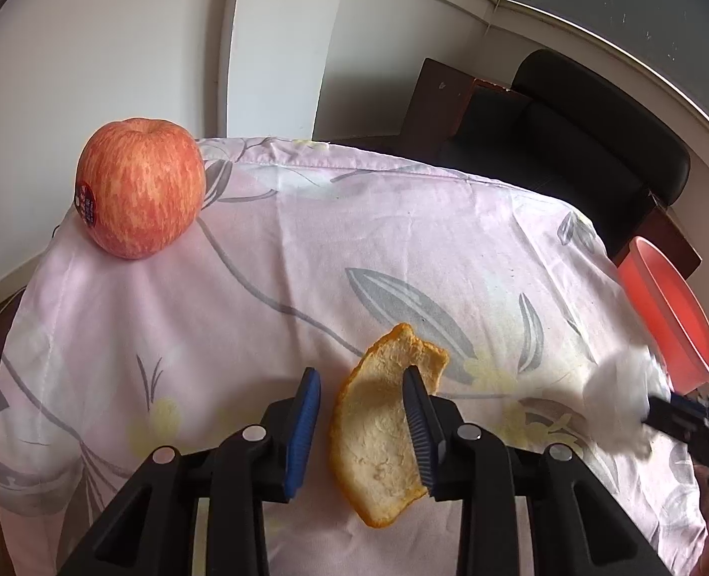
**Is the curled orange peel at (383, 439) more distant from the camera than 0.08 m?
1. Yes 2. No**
1.

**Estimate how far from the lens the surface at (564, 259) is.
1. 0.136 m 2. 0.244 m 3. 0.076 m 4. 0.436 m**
2.

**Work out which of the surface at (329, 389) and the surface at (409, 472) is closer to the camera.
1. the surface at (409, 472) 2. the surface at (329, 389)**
1.

